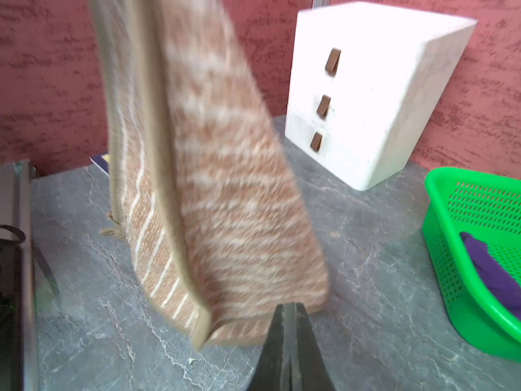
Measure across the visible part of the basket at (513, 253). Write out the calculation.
True size ~ 26.6 cm
Opposite edges: (513, 179), (513, 360)
Size in pixels = 360 - 179 = 181 px
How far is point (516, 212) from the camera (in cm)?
38.2
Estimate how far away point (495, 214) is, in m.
0.39
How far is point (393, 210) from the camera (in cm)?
42.6
